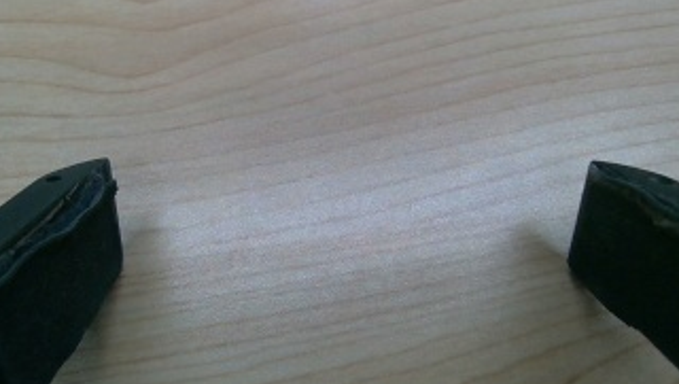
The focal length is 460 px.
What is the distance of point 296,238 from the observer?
0.393 ft

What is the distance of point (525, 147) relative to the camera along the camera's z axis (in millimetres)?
135

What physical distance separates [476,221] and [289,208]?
0.049m

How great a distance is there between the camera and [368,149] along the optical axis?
0.131m

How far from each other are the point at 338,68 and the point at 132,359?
97 millimetres

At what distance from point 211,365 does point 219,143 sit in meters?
0.059

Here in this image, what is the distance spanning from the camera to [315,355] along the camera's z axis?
0.364 feet

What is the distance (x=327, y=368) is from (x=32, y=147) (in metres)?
0.102

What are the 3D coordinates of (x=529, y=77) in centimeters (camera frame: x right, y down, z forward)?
(5.7, -3.5, 14.3)

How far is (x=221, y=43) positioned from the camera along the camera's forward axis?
14.1 centimetres

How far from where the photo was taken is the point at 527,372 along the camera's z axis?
4.45 inches

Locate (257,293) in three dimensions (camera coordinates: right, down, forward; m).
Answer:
(-0.020, 0.025, 0.114)

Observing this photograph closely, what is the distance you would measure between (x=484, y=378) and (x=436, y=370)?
0.011m

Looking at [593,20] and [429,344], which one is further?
[593,20]

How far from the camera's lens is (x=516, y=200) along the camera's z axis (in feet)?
0.423

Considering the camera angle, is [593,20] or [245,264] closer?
[245,264]

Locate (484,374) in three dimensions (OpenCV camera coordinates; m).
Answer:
(0.033, 0.042, 0.112)

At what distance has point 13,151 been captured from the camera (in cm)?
12.3

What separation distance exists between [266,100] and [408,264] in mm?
61

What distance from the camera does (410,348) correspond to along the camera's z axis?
113 millimetres

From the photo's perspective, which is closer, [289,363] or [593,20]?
[289,363]
